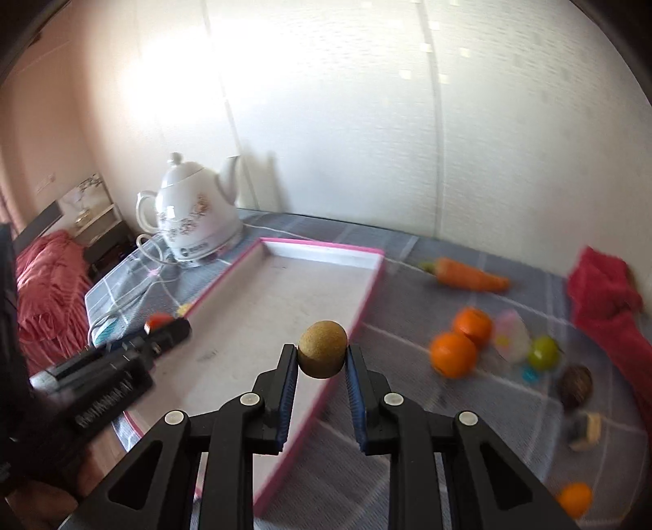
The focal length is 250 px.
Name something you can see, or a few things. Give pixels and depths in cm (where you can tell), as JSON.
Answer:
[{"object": "dark round fruit", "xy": [575, 384]}, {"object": "pale stub", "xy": [587, 427]}, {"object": "red towel", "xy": [607, 297]}, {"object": "tomato", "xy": [157, 320], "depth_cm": 15.5}, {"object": "brown kiwi", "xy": [322, 354], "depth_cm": 10.7}, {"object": "carrot", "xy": [468, 278], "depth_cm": 24.0}]

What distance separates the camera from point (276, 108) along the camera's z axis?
0.342m

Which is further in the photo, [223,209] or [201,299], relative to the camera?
[223,209]

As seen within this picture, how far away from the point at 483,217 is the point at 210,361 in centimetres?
37.9

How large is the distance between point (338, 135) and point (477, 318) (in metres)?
0.306

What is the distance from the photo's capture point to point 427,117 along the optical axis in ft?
0.777

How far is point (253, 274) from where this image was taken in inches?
13.55

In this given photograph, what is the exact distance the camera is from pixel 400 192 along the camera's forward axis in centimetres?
33.1

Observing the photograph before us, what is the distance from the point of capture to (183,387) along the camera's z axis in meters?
0.220

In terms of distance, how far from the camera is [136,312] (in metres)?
0.292

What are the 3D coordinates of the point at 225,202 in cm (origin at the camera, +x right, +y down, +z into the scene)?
(-16.1, -14.0, 38.8)

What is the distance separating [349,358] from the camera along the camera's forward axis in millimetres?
105

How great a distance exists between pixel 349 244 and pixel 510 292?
0.231 m

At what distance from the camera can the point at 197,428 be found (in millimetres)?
62

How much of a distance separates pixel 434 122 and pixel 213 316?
1.207 ft

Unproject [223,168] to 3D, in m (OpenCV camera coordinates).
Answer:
(-0.164, -0.195, 0.366)

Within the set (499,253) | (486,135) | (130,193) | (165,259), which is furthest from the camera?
(130,193)

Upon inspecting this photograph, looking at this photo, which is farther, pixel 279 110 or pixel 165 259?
pixel 165 259
